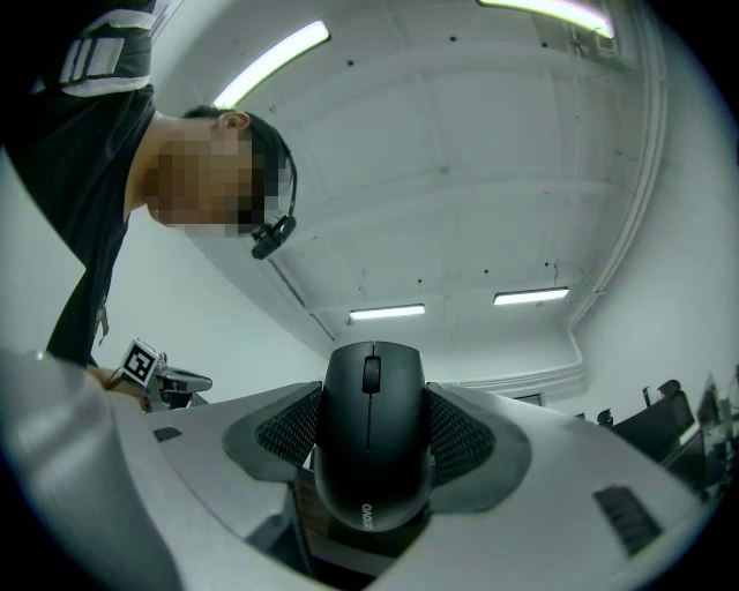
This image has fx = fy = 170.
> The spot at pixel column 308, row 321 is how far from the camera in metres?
3.69 m.
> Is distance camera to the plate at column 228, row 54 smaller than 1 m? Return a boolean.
Plate not found.
